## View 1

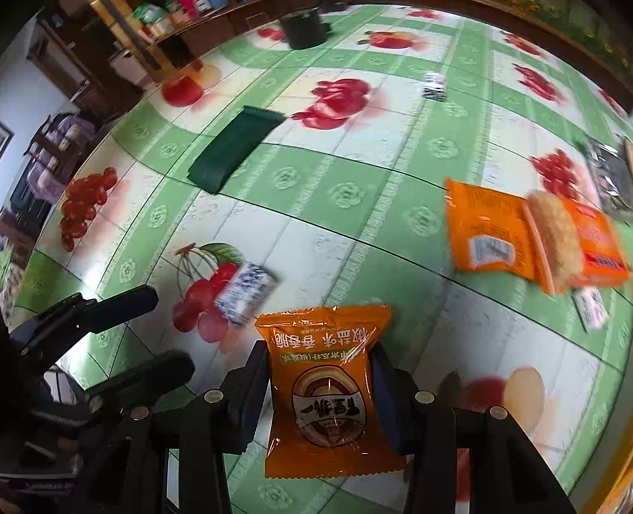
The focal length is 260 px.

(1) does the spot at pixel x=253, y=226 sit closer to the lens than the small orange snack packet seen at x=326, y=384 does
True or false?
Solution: False.
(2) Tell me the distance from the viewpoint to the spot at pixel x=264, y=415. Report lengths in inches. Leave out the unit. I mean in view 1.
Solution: 5.0
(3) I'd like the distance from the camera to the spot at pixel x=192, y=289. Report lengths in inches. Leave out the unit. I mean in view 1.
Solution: 6.7
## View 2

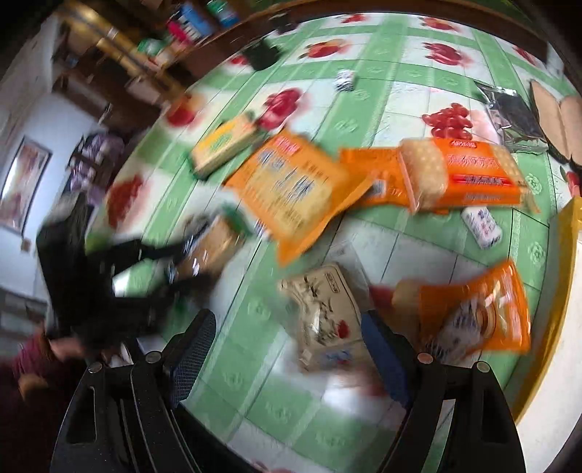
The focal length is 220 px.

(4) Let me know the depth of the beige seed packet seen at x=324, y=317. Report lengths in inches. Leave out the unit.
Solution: 5.1
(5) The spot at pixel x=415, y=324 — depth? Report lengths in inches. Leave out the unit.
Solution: 5.0
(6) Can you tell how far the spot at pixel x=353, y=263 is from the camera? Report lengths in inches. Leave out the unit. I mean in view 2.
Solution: 6.3
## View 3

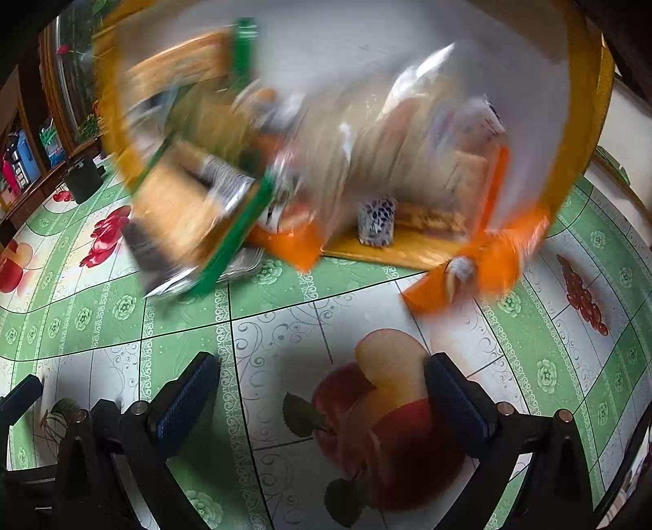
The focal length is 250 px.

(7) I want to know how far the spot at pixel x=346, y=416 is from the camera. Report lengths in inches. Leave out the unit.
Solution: 3.9
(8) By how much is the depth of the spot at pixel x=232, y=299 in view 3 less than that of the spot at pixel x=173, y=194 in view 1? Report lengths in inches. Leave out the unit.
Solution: 3.0
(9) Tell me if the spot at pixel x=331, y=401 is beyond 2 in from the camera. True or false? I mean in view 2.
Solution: True.
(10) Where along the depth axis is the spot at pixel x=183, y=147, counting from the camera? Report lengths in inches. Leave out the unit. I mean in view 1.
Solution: 9.2
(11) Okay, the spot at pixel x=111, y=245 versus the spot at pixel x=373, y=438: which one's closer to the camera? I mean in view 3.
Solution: spot at pixel x=373, y=438
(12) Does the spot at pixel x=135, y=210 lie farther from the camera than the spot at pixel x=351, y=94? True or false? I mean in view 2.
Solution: True.
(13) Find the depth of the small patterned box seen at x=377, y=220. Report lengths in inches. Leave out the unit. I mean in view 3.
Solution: 5.5
